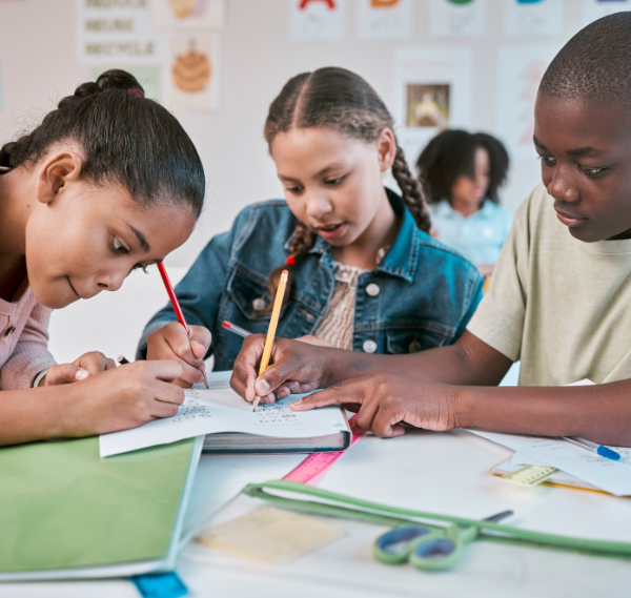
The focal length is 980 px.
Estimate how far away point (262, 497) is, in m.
0.841
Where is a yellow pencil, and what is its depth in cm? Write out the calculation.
Pixel: (271, 329)
Endpoints: (253, 410), (285, 270)
Size in pixels = sqrt((285 - 253)^2 + (410 - 270)^2) = 144 px
Real size: about 16.2 cm
Depth = focal length * real size / size in pixels = 980 * 16.2 / 144 = 110.2 cm
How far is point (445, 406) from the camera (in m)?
1.024
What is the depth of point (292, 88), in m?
1.508
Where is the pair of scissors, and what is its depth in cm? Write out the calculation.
Pixel: (427, 544)
Endpoints: (373, 554), (512, 513)
Size in pixels = sqrt((512 - 373)^2 + (554 - 513)^2) = 145 px
Real size: about 11.4 cm
Depth = focal length * real size / size in pixels = 980 * 11.4 / 145 = 77.0 cm
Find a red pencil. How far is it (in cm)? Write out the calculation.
Pixel: (176, 304)
Endpoints: (158, 262), (207, 387)
Size in pixels = sqrt((207 - 158)^2 + (387 - 262)^2) = 134 px
Real size: about 16.7 cm
Depth = focal length * real size / size in pixels = 980 * 16.7 / 134 = 122.1 cm
